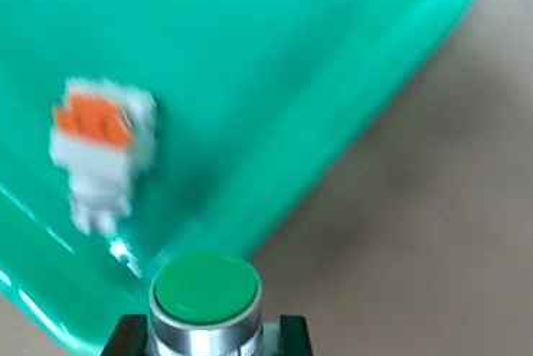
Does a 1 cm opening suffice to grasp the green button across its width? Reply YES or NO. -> NO
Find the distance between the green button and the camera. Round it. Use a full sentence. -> The distance from the camera to the green button is 14 cm.
